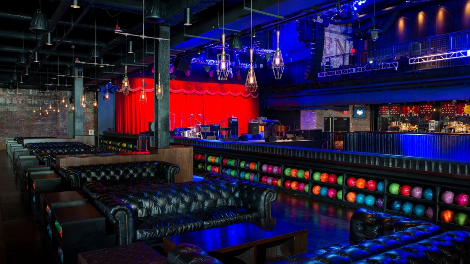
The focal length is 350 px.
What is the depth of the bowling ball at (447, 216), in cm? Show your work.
Edges: (439, 216), (454, 216)
Actual span: about 18.7 cm
Span in pixels = 454 - 439 = 15 px
Distance from the camera = focal length * actual span / span in pixels = 350 * 18.7 / 15 = 436.3 cm
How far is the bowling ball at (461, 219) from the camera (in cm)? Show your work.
Edges: (453, 219), (468, 219)
Actual span: about 19.1 cm
Span in pixels = 468 - 453 = 15 px
Distance from the camera = focal length * actual span / span in pixels = 350 * 19.1 / 15 = 445.7 cm
